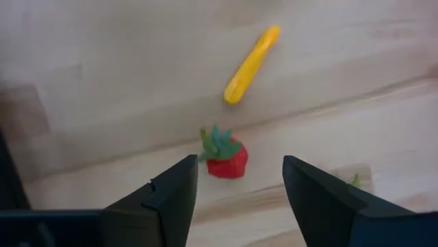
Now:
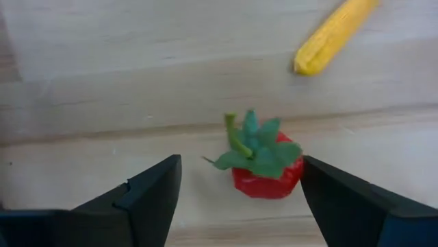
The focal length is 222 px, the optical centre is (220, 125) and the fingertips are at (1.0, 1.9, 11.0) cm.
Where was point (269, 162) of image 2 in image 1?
[227, 154]
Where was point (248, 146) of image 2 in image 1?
[215, 147]
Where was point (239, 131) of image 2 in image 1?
[209, 139]
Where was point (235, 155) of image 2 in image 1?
[208, 153]
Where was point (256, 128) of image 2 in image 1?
[218, 136]
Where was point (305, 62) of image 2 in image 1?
[228, 97]
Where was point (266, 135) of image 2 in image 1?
[224, 139]
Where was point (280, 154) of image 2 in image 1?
[232, 149]
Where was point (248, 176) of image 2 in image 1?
[215, 165]
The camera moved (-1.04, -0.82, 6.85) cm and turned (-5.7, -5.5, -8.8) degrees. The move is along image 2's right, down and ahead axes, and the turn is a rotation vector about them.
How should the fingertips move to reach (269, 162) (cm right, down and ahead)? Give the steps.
Match in image 1: (227, 154)
Lens distortion: small
With the camera's turn undone = (227, 154) rotated by (5.7, 5.5, 8.8) degrees = (245, 134)
Disparity in y = 134 - 162 = -28 px
Pixels from centre = 134 - 125 = 9 px
Depth = (focal length * move down - pixels from centre * move ahead) / disparity = (222 * (-0.82) - 9 * 6.85) / (-28) = (-182.04 - 61.65) / (-28) = -243.69 / (-28) = 8.7 cm
Right of the camera = (x - centre x) * depth / focal length = (269 - 220) * 8.7 / 222 = 1.9 cm
Down from the camera = (y - centre y) * depth / focal length = (162 - 125) * 8.7 / 222 = 1.4 cm
From the fingertips = (right, down, depth) - fingertips = (1.9, 1.4, 8.7) - (1.0, 1.9, 11.0) = (0.9, -0.5, -2.3) cm
Is that point where the fingertips would close? maybe
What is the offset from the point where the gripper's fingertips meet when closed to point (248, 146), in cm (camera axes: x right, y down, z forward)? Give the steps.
Match in image 1: (215, 147)
Lens distortion: small
With the camera's turn undone = (215, 147) rotated by (5.7, 5.5, 8.8) degrees = (235, 126)
Disparity in y = 126 - 146 = -20 px
Pixels from centre = 126 - 125 = 1 px
Depth = (focal length * move down - pixels from centre * move ahead) / disparity = (222 * (-0.82) - 1 * 6.85) / (-20) = (-182.04 - 6.85) / (-20) = -188.89 / (-20) = 9.4 cm
Right of the camera = (x - centre x) * depth / focal length = (248 - 220) * 9.4 / 222 = 1.2 cm
Down from the camera = (y - centre y) * depth / focal length = (146 - 125) * 9.4 / 222 = 0.9 cm
From the fingertips = (right, down, depth) - fingertips = (1.2, 0.9, 9.4) - (1.0, 1.9, 11.0) = (0.2, -1.0, -1.6) cm
Is that point where the fingertips would close? maybe
